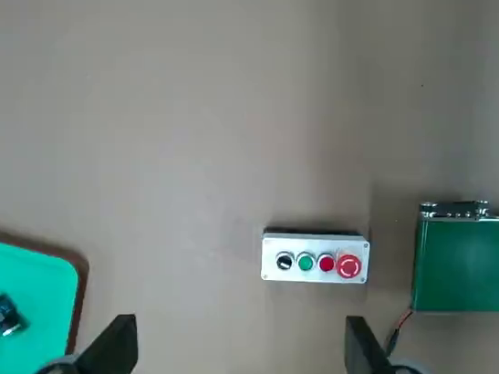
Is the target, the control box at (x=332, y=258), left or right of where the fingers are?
right
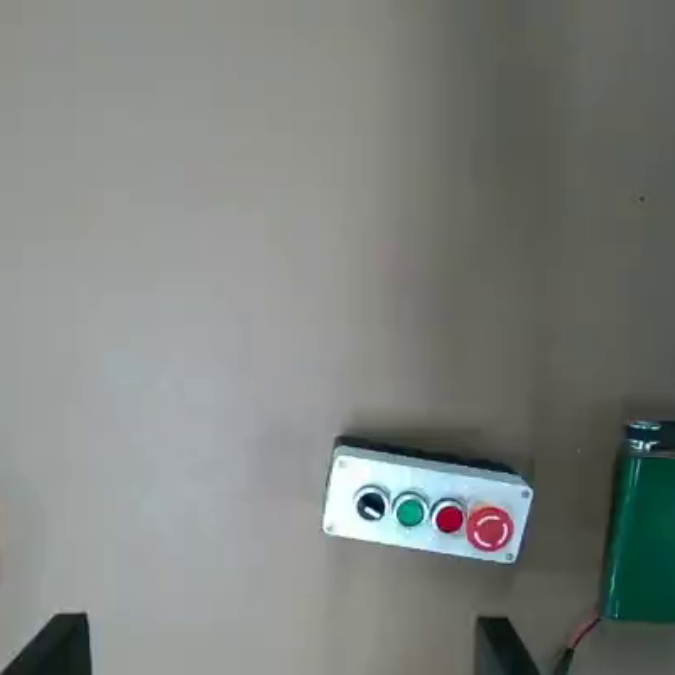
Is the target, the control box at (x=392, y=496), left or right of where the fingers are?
right
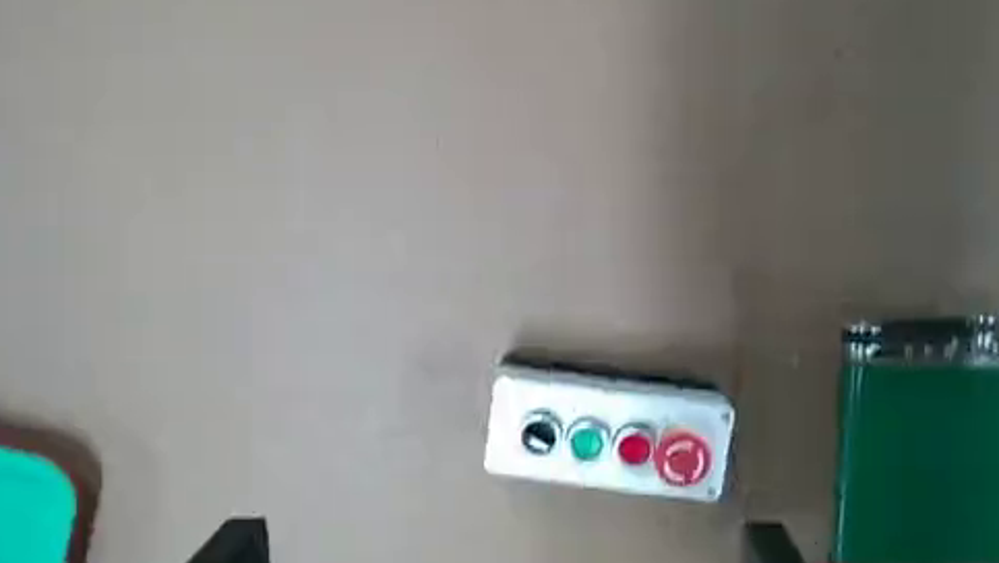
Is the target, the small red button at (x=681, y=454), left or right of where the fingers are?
right
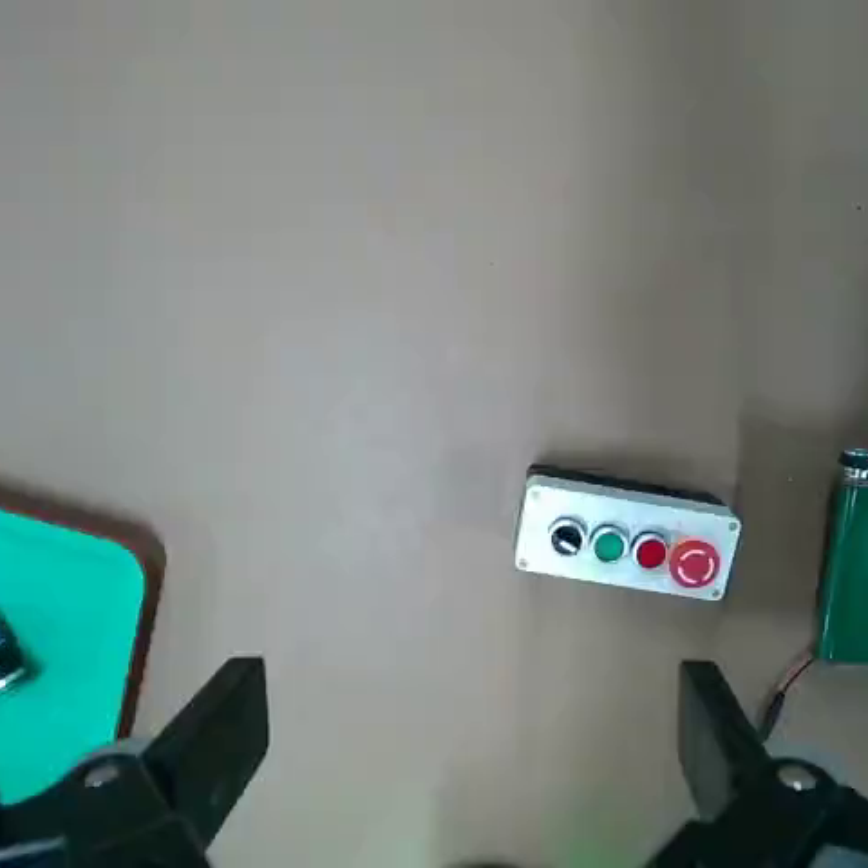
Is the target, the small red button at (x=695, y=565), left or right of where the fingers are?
right
